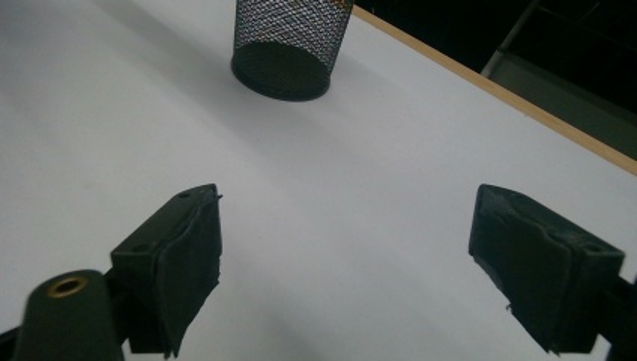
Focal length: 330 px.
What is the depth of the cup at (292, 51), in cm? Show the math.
True size ≈ 7.9 cm
Edges: (233, 51), (337, 51)
Size in pixels = 337 - 233 = 104 px
Distance from the camera = focal length * true size / size in pixels = 330 * 7.9 / 104 = 25.1 cm
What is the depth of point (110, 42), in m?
0.247
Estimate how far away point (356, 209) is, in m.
0.193
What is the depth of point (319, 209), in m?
0.186
